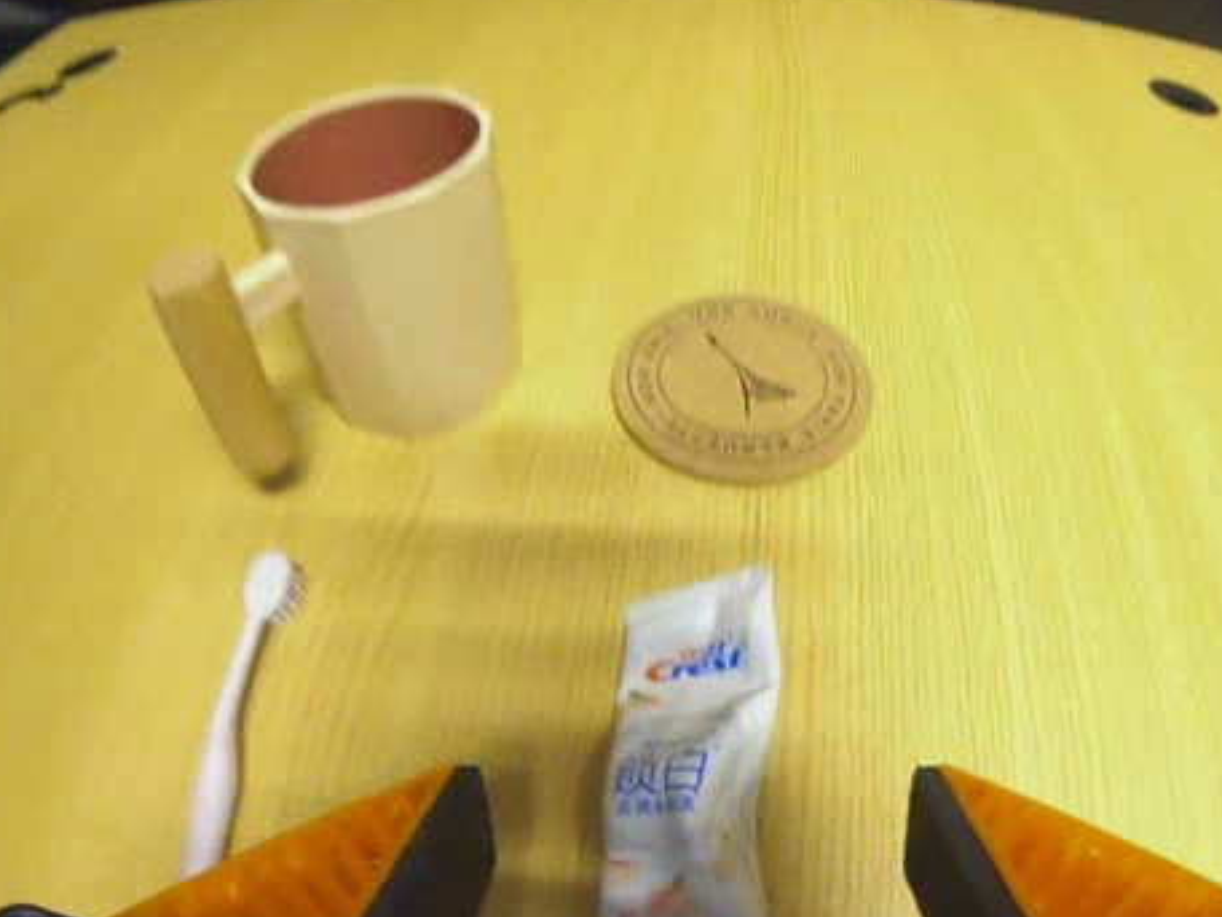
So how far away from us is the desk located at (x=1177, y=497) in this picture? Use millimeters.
263 millimeters
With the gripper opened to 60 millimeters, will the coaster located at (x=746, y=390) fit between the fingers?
no
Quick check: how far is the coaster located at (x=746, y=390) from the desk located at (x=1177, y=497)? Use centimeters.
15.7 centimeters
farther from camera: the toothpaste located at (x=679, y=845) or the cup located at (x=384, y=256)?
the cup
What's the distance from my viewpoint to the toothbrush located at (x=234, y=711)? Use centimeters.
20.0 centimeters
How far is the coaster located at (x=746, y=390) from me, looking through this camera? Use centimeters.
28.9 centimeters
